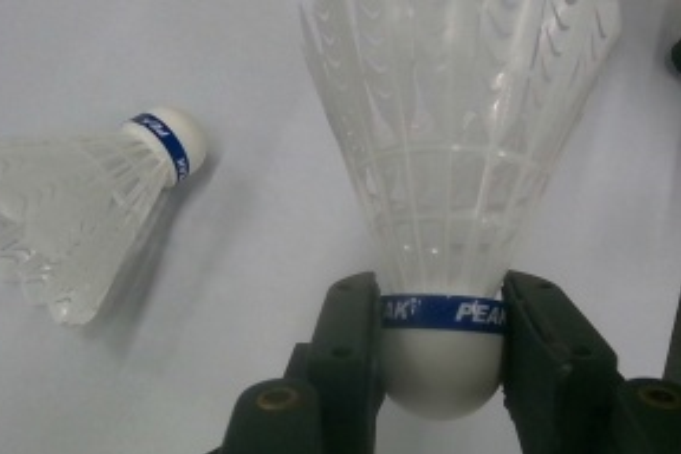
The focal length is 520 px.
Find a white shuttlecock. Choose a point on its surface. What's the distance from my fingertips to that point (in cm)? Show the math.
Where the fingertips would meet: at (434, 317), depth ≈ 11.4 cm
White shuttlecock: at (53, 197), depth ≈ 13.6 cm
Forward = object depth − fingertip depth = 13.6 − 11.4 = 2.2 cm
Right of the fingertips ≈ -10.0 cm
Down from the fingertips ≈ -3.1 cm
Straight-line distance = √(forward² + right² + down²) = √(2.2² + (-10.0)² + (-3.1)²) = 10.7 cm
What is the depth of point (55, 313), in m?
0.17
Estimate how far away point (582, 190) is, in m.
0.25
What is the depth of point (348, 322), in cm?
8.5
